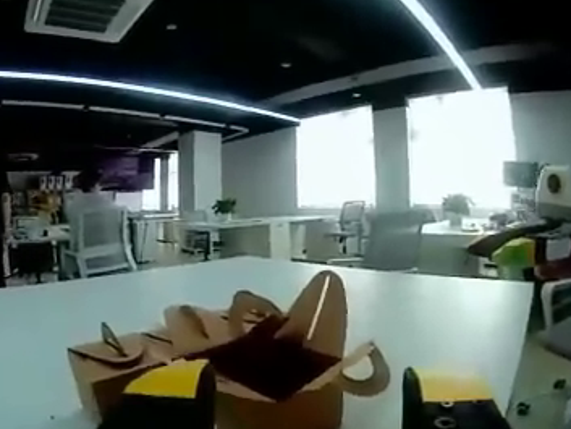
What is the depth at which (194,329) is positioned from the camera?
0.366 m

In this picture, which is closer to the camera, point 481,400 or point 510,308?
point 481,400

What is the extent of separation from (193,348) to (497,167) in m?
4.400

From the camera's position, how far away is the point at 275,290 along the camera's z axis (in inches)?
35.48

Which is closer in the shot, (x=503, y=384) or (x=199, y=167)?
(x=503, y=384)

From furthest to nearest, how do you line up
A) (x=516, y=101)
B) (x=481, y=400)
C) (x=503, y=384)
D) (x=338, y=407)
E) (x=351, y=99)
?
(x=351, y=99) → (x=516, y=101) → (x=503, y=384) → (x=338, y=407) → (x=481, y=400)

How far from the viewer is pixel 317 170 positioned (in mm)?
5561

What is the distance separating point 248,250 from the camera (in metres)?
4.341

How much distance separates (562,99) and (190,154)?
5756 mm

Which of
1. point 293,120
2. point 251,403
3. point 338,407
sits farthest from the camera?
point 293,120

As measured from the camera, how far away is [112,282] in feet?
3.115

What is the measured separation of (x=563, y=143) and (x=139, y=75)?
524.8cm

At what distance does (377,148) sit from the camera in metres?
4.854

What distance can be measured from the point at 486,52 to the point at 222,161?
186.69 inches

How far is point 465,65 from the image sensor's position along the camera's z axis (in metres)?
3.130

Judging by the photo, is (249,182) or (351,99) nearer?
(351,99)

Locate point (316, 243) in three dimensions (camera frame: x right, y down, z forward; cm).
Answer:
(47.9, 45.6, 530.0)

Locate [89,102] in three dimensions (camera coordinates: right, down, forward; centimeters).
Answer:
(-283.5, -159.0, 414.7)

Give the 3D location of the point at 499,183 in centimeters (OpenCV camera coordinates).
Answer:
(266.7, -38.1, 366.6)

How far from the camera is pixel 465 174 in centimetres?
396.8

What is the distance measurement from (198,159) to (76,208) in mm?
3558

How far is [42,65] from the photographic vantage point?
271.6 cm

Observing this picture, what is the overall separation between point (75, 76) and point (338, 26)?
9.367 ft
